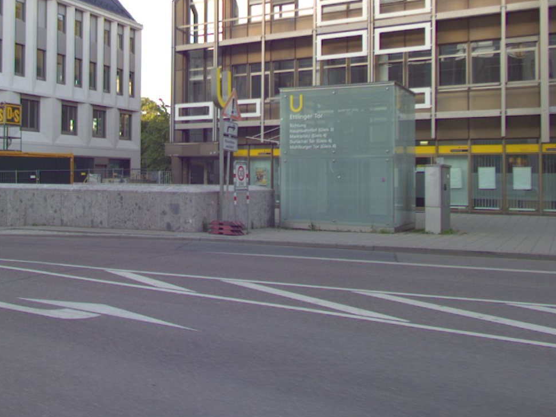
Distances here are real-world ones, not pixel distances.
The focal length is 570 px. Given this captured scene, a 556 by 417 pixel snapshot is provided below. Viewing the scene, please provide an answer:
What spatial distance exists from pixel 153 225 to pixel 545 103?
51.6 feet

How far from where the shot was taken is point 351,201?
16.9 m

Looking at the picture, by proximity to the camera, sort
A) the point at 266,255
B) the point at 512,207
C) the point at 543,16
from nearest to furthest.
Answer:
the point at 266,255
the point at 543,16
the point at 512,207

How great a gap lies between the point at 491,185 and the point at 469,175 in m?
0.92

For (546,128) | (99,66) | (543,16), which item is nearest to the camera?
(546,128)

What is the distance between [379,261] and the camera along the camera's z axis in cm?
1080

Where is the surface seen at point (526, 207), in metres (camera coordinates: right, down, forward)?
(9.97, -0.13, 25.72)

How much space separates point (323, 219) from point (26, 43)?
79.2ft

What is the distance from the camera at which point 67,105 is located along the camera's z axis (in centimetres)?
3528

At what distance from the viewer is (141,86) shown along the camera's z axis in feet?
139

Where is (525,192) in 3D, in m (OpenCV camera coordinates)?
(9.66, -0.71, 24.96)

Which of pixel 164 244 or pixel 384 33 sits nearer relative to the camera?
pixel 164 244

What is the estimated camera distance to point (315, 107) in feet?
56.4

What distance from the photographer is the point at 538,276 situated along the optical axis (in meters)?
9.75

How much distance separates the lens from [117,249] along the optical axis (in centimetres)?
1117

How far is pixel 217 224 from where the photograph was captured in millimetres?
13888

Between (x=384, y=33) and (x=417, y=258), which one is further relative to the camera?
(x=384, y=33)

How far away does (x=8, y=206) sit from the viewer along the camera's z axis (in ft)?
55.3

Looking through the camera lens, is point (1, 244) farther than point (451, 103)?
No

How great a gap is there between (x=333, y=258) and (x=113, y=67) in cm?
3280

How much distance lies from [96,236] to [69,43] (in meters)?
25.4

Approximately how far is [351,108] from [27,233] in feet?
32.0

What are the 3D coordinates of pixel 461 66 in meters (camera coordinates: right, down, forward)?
(9.15, -7.09, 30.69)
